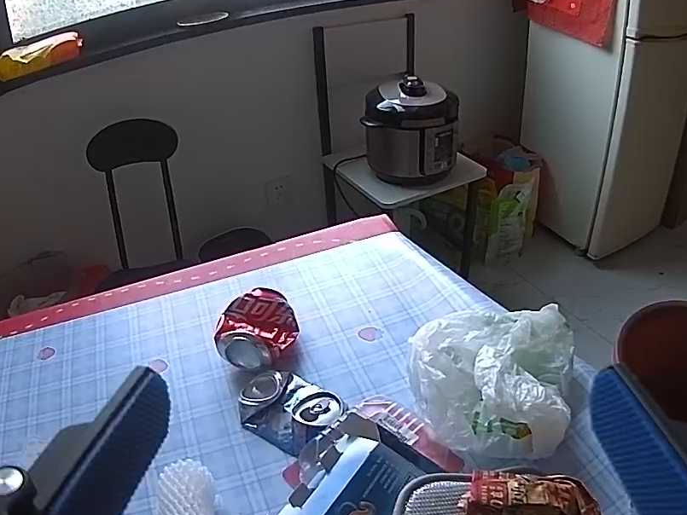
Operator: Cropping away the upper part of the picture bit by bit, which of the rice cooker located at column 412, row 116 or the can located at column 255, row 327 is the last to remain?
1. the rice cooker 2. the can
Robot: 2
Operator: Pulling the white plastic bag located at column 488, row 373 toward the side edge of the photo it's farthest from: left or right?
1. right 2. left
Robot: 2
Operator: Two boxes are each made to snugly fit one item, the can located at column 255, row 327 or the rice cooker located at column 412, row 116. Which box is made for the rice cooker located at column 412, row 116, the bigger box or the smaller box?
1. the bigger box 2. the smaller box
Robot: 1
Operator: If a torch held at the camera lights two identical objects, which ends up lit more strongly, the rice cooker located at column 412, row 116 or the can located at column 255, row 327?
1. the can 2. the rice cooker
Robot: 1
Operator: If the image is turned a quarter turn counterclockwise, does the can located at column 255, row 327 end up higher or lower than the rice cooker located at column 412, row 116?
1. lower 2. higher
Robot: 1
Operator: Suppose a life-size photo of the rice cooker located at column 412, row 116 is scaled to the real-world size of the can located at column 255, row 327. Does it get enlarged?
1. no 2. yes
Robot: 1
